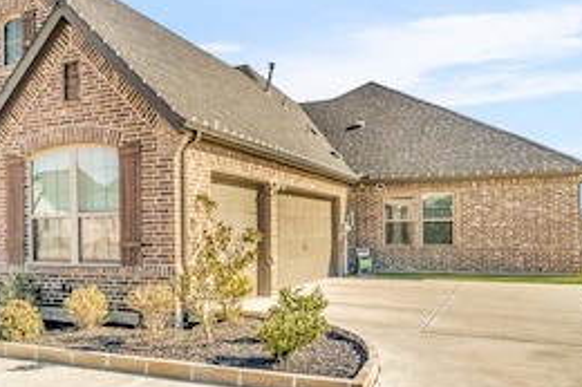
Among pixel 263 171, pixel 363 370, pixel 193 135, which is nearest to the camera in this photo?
pixel 363 370

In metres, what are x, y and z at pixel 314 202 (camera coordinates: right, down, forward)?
(0.53, 0.33, 16.93)

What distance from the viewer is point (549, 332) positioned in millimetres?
9358

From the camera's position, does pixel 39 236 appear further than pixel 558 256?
No

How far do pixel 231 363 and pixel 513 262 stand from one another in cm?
1517

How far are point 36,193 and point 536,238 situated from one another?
52.4 ft

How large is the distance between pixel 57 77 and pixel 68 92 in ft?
1.35

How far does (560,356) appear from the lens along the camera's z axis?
7.71 meters

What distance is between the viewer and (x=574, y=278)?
18136mm

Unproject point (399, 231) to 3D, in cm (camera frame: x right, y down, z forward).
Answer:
(367, 146, 2059)

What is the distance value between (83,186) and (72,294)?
7.11ft

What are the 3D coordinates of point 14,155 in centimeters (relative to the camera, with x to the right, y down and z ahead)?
(-548, -74, 1005)

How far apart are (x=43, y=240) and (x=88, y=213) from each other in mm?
1234

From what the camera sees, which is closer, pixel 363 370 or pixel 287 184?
pixel 363 370

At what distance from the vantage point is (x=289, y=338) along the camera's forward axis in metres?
6.56

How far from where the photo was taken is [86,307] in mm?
8360

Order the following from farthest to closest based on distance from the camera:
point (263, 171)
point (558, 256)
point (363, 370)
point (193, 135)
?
point (558, 256) > point (263, 171) > point (193, 135) > point (363, 370)

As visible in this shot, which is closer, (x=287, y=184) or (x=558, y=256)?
(x=287, y=184)

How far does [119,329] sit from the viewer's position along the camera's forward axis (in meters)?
8.49

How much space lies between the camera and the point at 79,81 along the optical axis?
9.72 meters

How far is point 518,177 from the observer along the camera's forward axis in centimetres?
1956

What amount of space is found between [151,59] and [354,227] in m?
11.5

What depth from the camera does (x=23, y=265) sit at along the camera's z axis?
9855 millimetres
